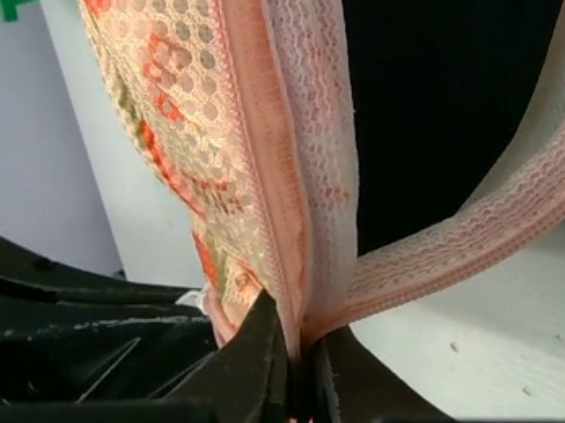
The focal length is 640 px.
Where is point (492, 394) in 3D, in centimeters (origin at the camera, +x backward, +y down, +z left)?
(-21.2, 6.1, -7.0)

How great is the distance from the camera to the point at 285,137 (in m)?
0.095

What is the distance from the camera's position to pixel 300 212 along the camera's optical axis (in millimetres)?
100

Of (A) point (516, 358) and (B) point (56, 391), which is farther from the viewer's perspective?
(B) point (56, 391)

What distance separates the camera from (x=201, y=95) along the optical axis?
11.0 centimetres

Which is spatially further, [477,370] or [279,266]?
[477,370]

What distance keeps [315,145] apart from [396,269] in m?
0.028

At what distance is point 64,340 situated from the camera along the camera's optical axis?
8.78 inches

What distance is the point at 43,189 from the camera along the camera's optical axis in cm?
74.8

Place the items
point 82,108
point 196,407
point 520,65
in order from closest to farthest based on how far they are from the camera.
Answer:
1. point 196,407
2. point 520,65
3. point 82,108

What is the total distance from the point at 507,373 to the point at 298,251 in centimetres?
12.9

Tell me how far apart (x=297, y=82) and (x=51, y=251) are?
72.3 cm

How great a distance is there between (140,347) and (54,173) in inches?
22.71

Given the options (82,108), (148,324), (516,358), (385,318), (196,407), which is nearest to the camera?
(196,407)

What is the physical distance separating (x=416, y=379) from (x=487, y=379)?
0.046 meters

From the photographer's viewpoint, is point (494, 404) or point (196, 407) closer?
point (196, 407)

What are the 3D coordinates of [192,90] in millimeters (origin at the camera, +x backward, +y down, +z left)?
(-111, -21, 15)

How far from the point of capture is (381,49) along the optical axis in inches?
5.93

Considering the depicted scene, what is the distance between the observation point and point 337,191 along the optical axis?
100 millimetres

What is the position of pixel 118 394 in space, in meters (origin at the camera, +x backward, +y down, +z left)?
(-0.234, 0.066, 0.059)

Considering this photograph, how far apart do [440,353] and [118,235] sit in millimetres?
546

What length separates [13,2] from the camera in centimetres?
49.2

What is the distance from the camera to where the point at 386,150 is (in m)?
0.155
